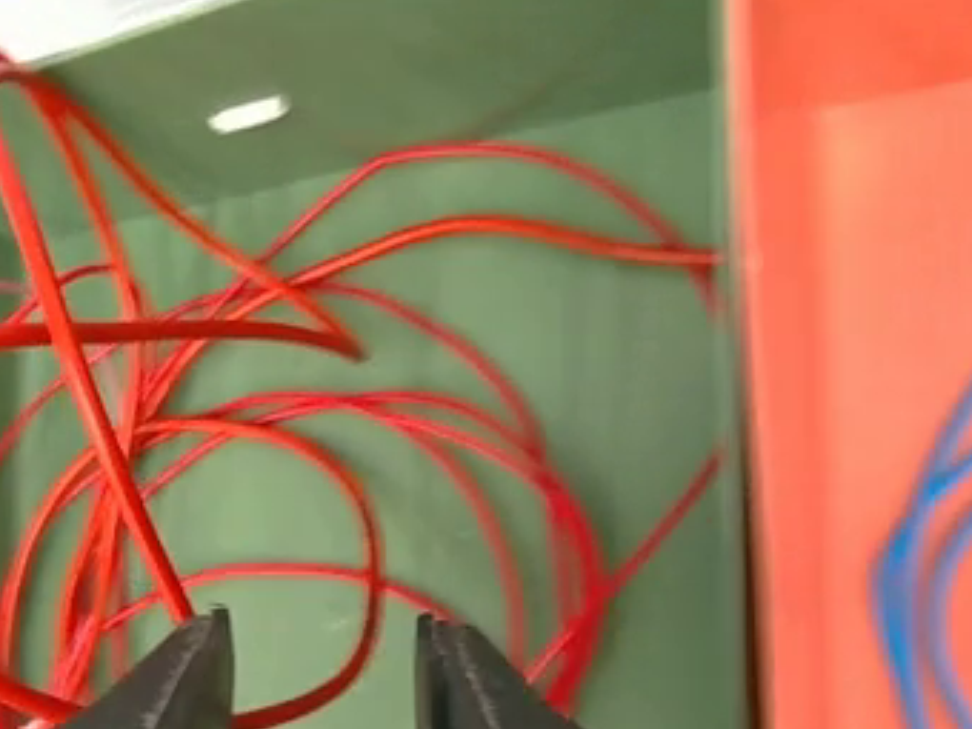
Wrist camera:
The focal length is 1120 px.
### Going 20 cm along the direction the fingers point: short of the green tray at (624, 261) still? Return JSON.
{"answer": false}

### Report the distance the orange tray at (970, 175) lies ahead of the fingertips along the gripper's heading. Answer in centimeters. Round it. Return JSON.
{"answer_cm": 8}

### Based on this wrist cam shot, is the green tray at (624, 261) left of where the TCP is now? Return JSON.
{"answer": false}

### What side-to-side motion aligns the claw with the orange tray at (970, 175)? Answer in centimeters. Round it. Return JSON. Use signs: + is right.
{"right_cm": 10}

